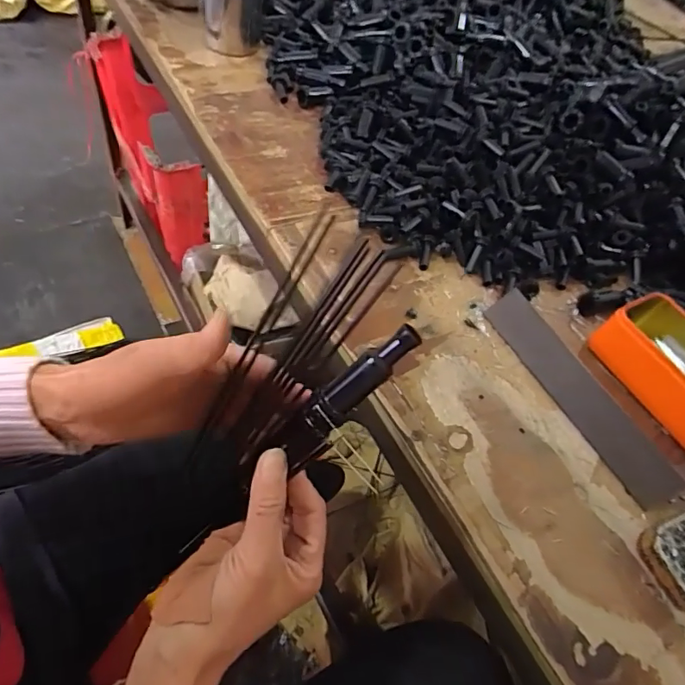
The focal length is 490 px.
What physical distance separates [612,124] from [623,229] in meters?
0.135

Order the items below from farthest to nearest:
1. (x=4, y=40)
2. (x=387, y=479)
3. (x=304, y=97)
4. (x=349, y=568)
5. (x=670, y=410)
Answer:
(x=4, y=40)
(x=387, y=479)
(x=349, y=568)
(x=304, y=97)
(x=670, y=410)

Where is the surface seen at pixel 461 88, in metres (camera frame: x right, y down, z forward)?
(0.140, -0.302, 0.611)

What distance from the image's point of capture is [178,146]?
1.214 metres

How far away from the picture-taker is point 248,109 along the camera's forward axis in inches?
24.09

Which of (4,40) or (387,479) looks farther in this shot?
(4,40)

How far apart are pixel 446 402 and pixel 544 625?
178 mm

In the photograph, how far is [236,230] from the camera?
0.882 m

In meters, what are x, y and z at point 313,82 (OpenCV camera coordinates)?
(-0.039, -0.335, 0.653)

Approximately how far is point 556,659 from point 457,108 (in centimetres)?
55.4

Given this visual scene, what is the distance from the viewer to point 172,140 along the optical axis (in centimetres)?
120.0

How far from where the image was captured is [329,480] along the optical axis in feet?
3.011

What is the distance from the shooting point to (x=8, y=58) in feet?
5.671

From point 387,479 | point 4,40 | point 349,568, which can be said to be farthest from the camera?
point 4,40

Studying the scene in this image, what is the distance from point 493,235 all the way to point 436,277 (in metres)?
0.075

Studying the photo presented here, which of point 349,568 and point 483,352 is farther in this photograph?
point 349,568

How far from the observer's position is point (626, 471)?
0.415 m

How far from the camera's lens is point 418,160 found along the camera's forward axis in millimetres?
564

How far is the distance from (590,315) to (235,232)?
0.601 metres

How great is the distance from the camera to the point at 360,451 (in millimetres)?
1133

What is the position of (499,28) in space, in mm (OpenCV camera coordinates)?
(213, -426, 705)

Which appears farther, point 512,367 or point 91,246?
point 91,246

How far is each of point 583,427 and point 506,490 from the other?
102 millimetres
